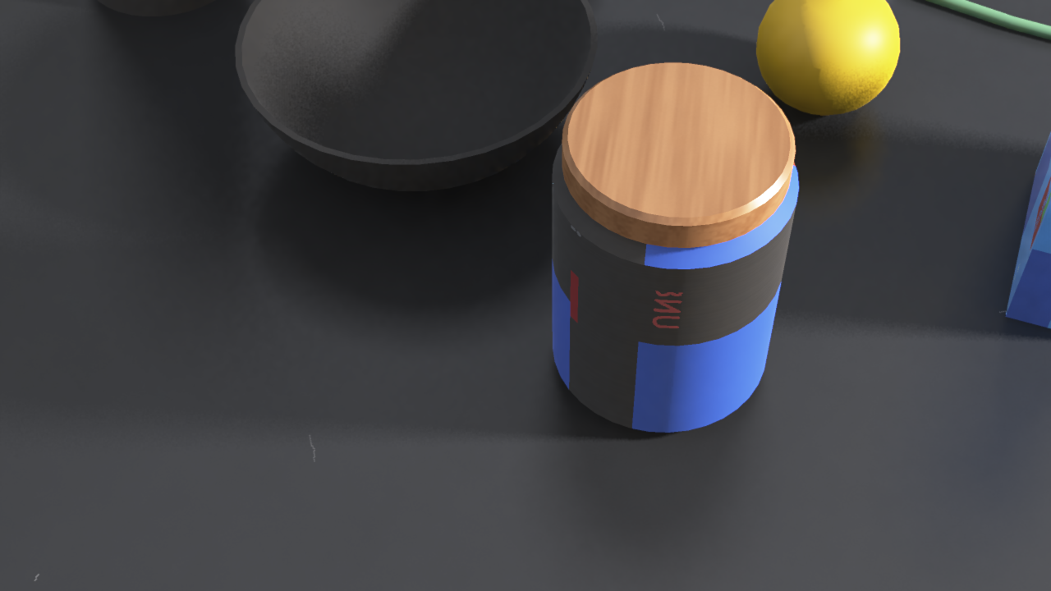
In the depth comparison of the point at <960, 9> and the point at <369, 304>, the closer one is the point at <369, 304>.
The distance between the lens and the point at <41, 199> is 26 inches.
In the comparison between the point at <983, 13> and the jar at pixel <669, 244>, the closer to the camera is the jar at pixel <669, 244>.
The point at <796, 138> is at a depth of 26 inches.
